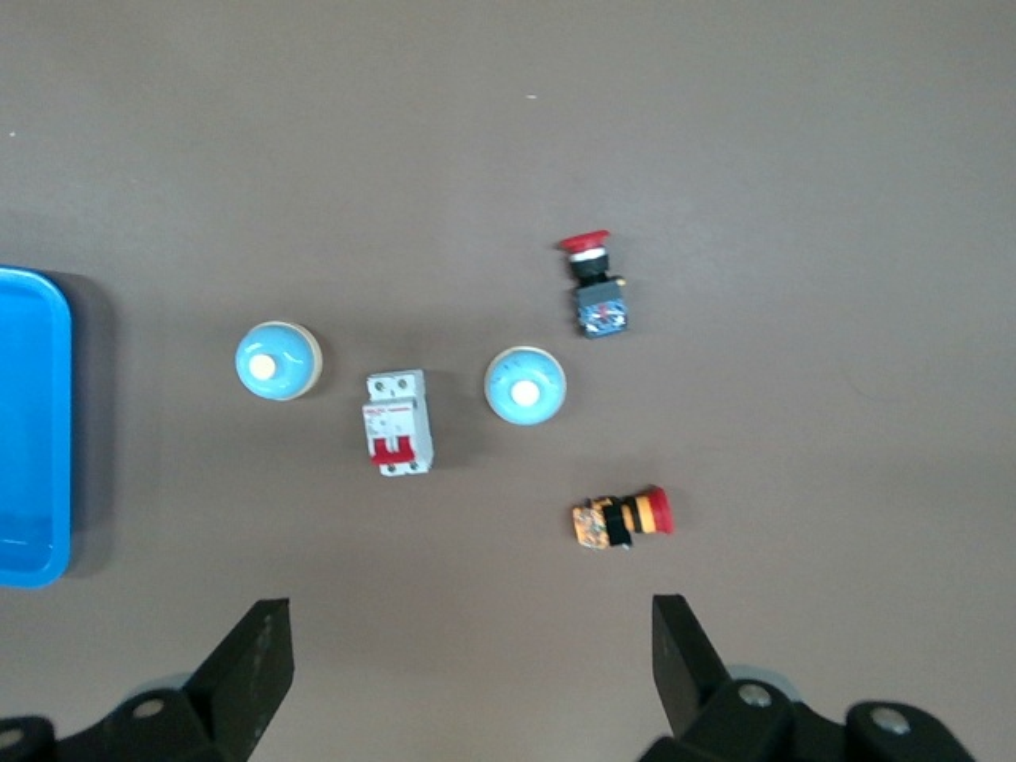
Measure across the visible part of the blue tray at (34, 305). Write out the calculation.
Physical size: about 25.7 cm
Edge pixels: (35, 273), (35, 586)
Size in the image = 586 - 273 = 313 px
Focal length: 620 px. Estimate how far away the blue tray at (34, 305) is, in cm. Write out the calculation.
Distance = focal length * physical size / size in the image = 620 * 25.7 / 313 = 50.9 cm
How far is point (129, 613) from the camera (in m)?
0.543
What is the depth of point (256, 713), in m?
0.129
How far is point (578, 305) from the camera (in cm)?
46.5
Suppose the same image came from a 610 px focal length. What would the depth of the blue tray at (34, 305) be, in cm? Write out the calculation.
Distance = focal length * physical size / size in the image = 610 * 25.7 / 313 = 50.1 cm
